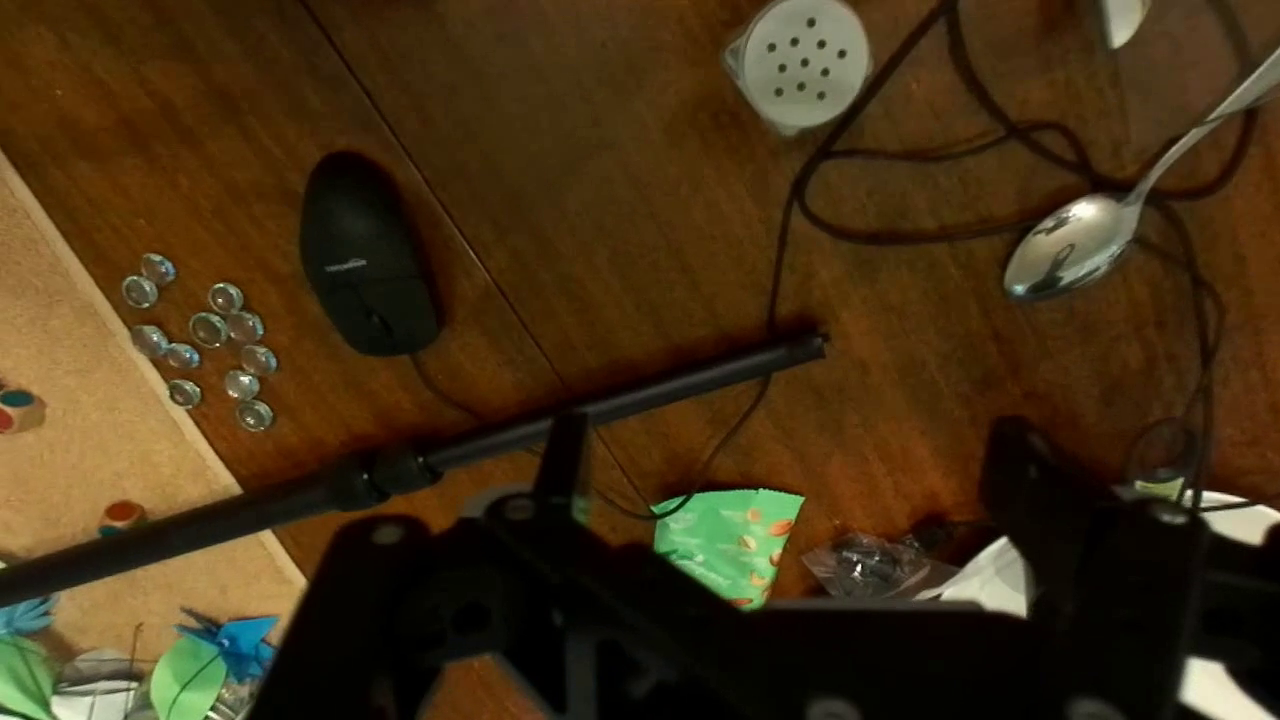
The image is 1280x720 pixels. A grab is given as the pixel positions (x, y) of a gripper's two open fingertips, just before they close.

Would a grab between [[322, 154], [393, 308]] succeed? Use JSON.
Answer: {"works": false, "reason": "finger_hits_object"}

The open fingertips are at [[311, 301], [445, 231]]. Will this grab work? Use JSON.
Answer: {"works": true}

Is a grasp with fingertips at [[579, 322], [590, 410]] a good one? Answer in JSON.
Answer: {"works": false, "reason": "slips"}

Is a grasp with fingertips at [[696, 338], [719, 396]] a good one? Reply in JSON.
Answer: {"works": true}

